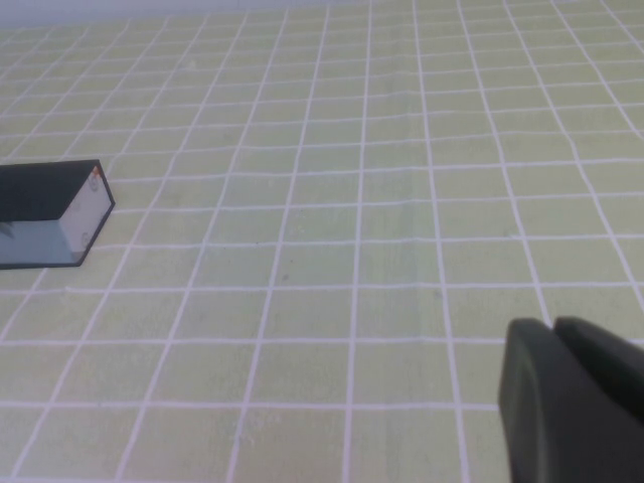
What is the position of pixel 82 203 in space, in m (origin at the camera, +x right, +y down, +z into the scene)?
(-0.149, -0.032, 0.385)

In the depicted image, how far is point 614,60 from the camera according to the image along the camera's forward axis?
1.794ft

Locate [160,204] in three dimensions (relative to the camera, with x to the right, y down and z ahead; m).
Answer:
(-0.113, -0.035, 0.432)

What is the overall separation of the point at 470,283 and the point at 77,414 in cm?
21.6

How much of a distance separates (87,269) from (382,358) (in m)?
0.197

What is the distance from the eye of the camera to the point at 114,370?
31.6 centimetres

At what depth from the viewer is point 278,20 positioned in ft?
2.313

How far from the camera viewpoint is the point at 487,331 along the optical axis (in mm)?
316

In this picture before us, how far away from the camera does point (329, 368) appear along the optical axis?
30.6 centimetres

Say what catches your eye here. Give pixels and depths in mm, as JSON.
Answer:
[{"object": "case", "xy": [45, 200], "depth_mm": 375}]

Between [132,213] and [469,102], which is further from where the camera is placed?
[469,102]

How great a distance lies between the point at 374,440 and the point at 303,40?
0.489 metres

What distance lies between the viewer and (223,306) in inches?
13.61

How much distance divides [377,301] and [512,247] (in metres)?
0.092

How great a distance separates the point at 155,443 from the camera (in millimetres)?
281

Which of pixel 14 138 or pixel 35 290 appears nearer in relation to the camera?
pixel 35 290

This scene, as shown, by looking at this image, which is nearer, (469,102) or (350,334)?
(350,334)

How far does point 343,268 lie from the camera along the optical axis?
1.188 feet
